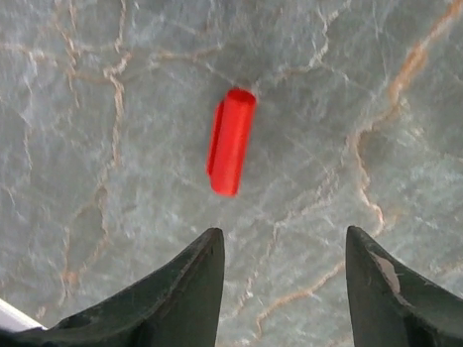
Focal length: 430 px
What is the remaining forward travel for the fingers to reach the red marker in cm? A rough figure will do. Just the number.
4
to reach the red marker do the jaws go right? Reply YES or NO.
NO.
